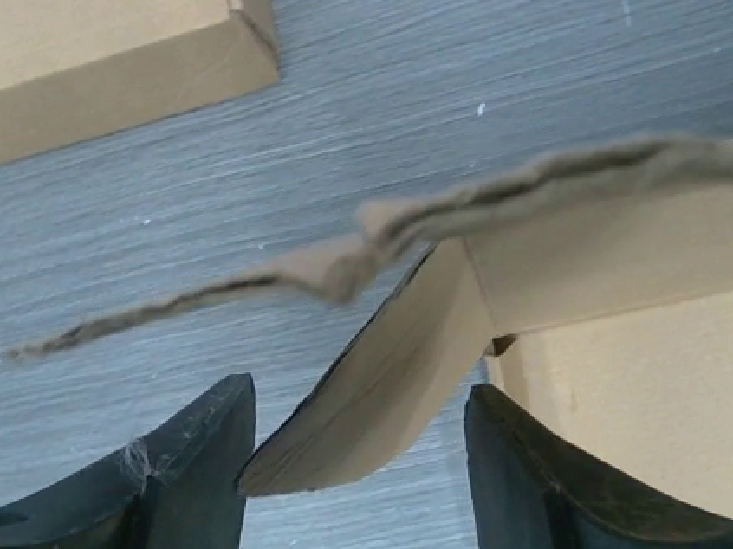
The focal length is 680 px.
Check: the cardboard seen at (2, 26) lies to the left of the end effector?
Yep
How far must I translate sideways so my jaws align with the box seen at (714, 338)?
16.3cm right
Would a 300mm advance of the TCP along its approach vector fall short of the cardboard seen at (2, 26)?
Nope
